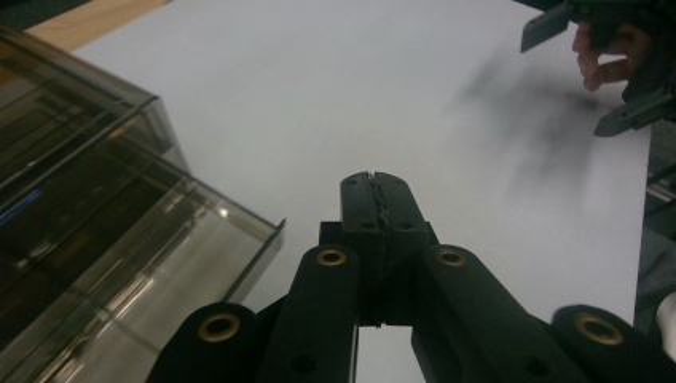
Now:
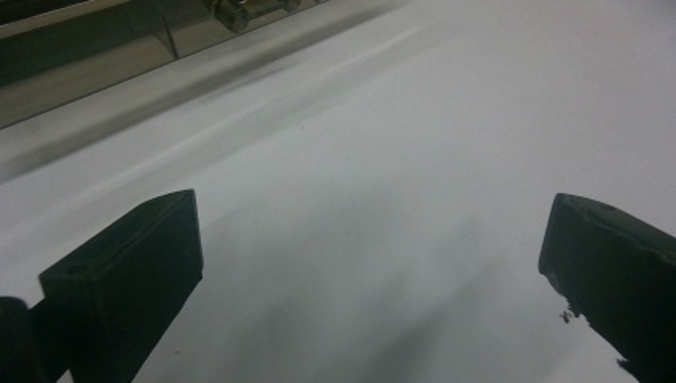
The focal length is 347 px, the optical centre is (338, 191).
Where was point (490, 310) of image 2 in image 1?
out of view
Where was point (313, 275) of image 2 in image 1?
out of view
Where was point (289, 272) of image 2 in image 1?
out of view
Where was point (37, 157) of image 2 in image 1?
out of view
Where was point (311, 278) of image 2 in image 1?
out of view
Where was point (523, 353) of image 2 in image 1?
out of view
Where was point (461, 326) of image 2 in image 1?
out of view
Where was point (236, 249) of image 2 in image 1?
out of view
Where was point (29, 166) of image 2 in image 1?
out of view
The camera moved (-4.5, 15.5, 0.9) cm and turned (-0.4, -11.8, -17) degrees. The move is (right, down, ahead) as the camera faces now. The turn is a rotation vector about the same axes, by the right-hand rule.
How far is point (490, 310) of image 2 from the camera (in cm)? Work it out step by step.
Match in image 1: out of view, so can't triangulate
Depth by eye ~ 12.8 cm
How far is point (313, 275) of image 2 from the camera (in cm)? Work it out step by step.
Match in image 1: out of view, so can't triangulate
Depth by eye ~ 13.0 cm
